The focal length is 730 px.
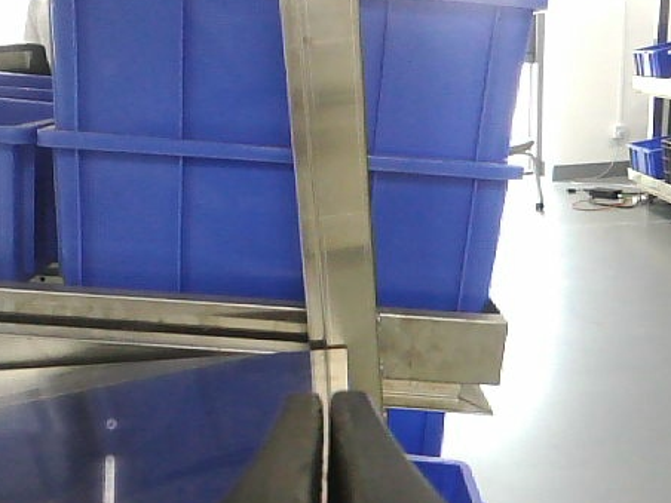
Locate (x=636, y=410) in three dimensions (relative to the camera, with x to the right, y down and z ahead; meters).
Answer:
(0.922, 0.490, 2.283)

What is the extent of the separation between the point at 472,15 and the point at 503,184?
0.530 feet

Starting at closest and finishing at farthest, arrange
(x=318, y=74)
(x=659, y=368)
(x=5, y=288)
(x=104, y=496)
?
1. (x=104, y=496)
2. (x=318, y=74)
3. (x=5, y=288)
4. (x=659, y=368)

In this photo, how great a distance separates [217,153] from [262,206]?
0.069 m

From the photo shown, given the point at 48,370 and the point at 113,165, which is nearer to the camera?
the point at 48,370

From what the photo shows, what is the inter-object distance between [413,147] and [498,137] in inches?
3.24

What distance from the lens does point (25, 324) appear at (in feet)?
2.297

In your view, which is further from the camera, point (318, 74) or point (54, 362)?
point (54, 362)

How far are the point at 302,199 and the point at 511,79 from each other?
0.239m

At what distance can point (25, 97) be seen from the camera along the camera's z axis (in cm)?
98.0

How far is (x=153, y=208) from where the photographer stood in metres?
0.722

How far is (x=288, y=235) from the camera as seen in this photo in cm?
72.8

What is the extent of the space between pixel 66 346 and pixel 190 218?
0.167 meters

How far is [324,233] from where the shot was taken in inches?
24.93

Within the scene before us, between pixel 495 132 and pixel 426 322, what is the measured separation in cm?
19.5

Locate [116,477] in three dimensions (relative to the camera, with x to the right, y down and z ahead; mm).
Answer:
(-139, 144, 466)

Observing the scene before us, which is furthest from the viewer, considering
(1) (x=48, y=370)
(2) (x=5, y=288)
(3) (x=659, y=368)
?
(3) (x=659, y=368)

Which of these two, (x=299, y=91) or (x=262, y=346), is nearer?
(x=299, y=91)

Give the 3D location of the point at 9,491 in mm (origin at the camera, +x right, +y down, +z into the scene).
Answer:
(-204, 151, 458)

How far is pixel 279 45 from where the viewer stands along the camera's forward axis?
0.680m

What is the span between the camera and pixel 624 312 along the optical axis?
305.0 centimetres

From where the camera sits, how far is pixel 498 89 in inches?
27.72

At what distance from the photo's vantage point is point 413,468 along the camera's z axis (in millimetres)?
97
